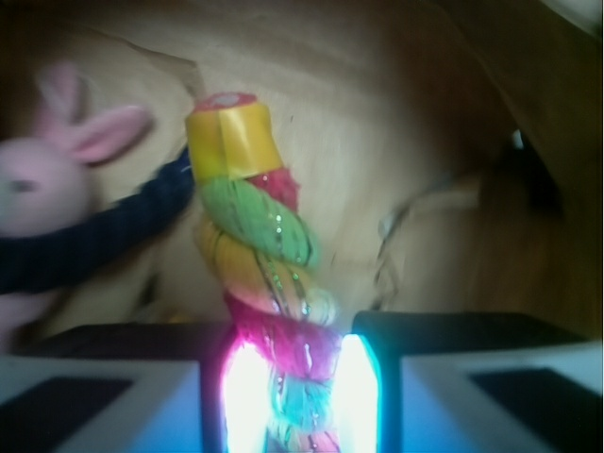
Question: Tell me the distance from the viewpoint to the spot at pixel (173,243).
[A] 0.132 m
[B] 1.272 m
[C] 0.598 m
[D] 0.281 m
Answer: A

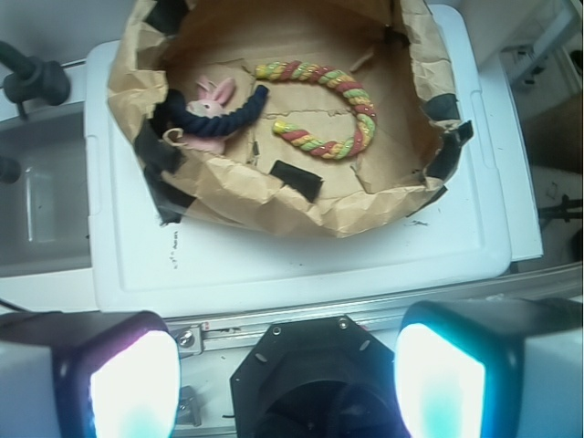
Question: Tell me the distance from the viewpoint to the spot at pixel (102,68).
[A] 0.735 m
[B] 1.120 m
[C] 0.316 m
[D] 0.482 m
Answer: C

